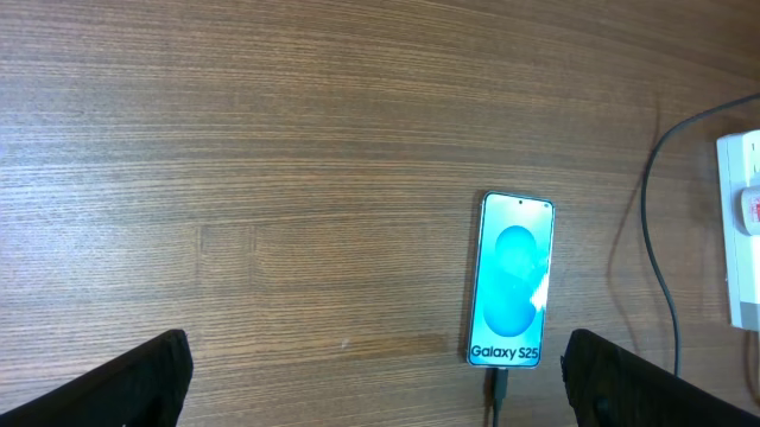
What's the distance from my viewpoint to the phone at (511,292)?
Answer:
About 12.9 in from the camera.
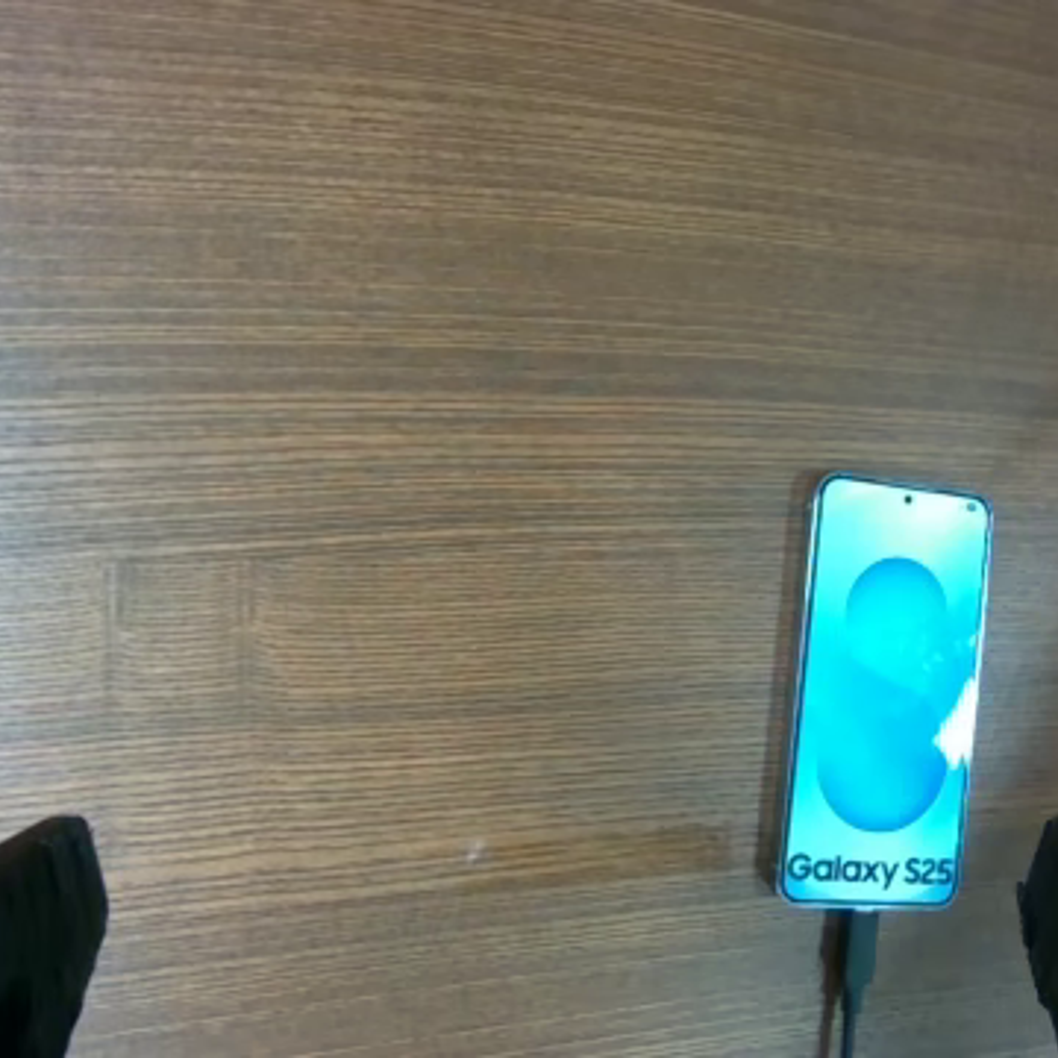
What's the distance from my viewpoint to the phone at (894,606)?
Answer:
About 13.0 in from the camera.
